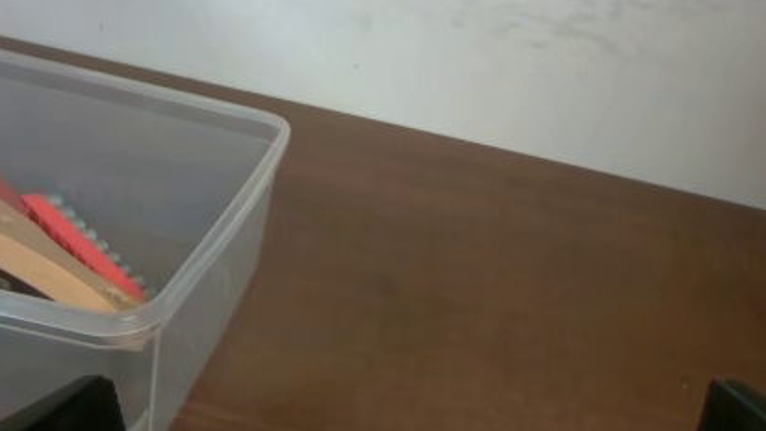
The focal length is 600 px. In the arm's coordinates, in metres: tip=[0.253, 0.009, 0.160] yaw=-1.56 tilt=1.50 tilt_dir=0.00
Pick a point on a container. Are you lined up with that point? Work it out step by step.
Container: at (156, 156)
Spot straight below the gripper: below the picture
Error right in the picture ≈ -0.132 m
Error up in the picture ≈ 0.258 m
Picture right, in the arm's axes = (cos(yaw), sin(yaw)) = (cos(-1.56), sin(-1.56)) = (0.011, -1.000)
Picture up, in the arm's axes = (-sin(yaw), cos(yaw)) = (1.000, 0.011)
Move = error right * picture right + error up * picture up = -0.132 * (0.011, -1.000) + 0.258 * (1.000, 0.011) = (0.257, 0.135) m
Target = tip + move = (0.253, 0.009) + (0.257, 0.135) = (0.510, 0.144) m
Length of the move = sqrt(0.257^2 + 0.135^2) = 0.290 m
Lined up (within 0.02 m)? 0.290 >= 0.02, so no
